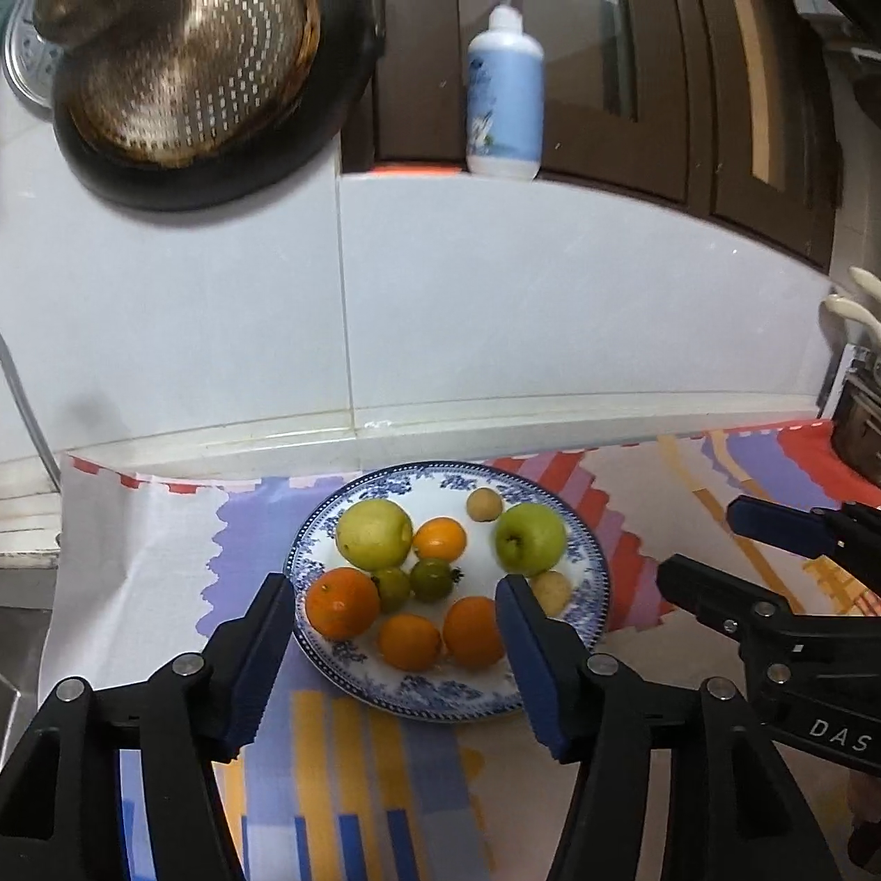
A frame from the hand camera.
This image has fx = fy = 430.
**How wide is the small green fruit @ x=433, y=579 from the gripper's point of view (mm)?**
About 27 mm across.

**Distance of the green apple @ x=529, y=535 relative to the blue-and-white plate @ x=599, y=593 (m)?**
Approximately 0.062 m.

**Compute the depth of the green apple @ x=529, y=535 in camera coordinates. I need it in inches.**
Somewhere near 9.8 in.

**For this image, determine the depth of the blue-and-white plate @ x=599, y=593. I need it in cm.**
Around 24.3 cm.

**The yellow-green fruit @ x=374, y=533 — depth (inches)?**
I'd estimate 10.2 in.

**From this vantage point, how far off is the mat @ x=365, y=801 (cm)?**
Looks like 16.1 cm.

